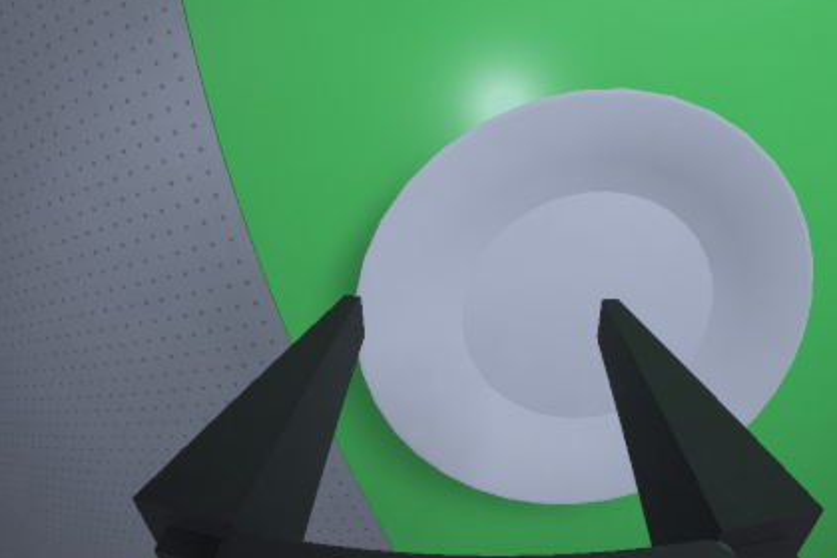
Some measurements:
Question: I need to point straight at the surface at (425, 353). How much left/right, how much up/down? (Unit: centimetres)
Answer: 2.6 centimetres left / 6.5 centimetres down.

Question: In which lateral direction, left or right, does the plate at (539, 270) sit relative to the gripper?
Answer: Right.

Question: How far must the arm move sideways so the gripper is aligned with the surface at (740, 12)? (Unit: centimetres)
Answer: 11.4 centimetres right.

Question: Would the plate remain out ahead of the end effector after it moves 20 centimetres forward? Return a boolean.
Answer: False

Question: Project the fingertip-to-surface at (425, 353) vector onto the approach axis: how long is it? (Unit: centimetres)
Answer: About 7.9 centimetres.

